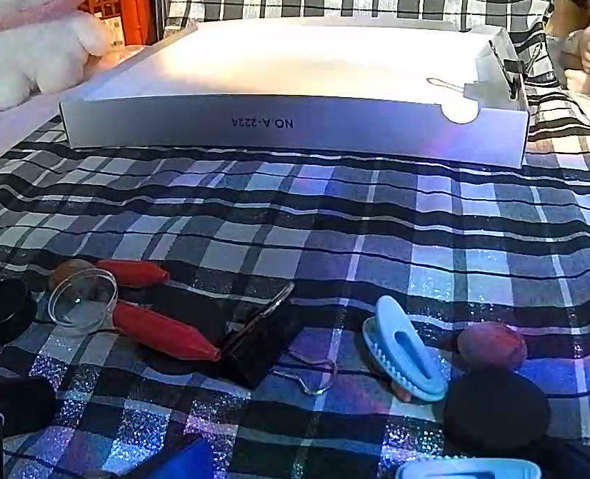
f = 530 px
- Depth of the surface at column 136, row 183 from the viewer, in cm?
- 30.5 cm.
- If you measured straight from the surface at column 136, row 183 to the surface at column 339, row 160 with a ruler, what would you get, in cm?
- 11.8 cm.
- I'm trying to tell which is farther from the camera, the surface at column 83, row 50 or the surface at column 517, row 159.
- The surface at column 83, row 50.
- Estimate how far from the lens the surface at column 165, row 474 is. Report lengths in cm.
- 9.9 cm.
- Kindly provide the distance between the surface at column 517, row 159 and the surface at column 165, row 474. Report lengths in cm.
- 25.1 cm.
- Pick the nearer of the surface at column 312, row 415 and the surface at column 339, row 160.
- The surface at column 312, row 415.
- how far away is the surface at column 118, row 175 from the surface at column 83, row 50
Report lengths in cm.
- 32.1 cm.
